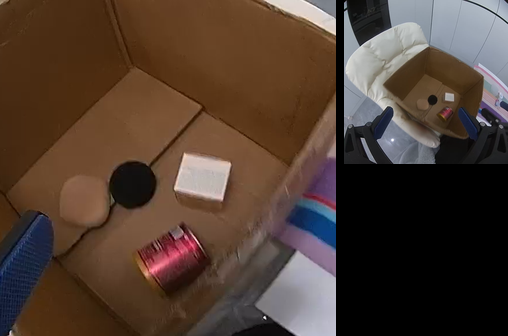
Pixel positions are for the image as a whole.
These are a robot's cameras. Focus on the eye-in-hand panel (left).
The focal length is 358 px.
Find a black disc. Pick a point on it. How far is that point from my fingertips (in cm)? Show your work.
Where the fingertips would meet: at (202, 213), depth ~ 12.9 cm
Black disc: at (132, 184), depth ~ 40.1 cm
Forward = object depth - fingertip depth = 40.1 - 12.9 = 27.2 cm
Right of the fingertips ~ -7.8 cm
Down from the fingertips ~ 4.4 cm
Total distance = sqrt(forward**2 + right**2 + down**2) = sqrt(27.2**2 + (-7.8)**2 + 4.4**2) = 28.6 cm
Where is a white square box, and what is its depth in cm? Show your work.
Pixel: (203, 181)
Edge pixels: (178, 171), (227, 184)
Size in the image = sqrt((227 - 178)**2 + (184 - 171)**2) = 51 px
Real size ~ 5.2 cm
Distance = focal length * real size / size in the image = 358 * 5.2 / 51 = 36.5 cm
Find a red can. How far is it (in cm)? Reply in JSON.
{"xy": [172, 257], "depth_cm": 31.9}
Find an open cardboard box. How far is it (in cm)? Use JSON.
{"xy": [12, 97], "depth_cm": 36.4}
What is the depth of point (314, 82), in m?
0.282
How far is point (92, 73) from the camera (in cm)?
45.5
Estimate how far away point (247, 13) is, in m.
0.281
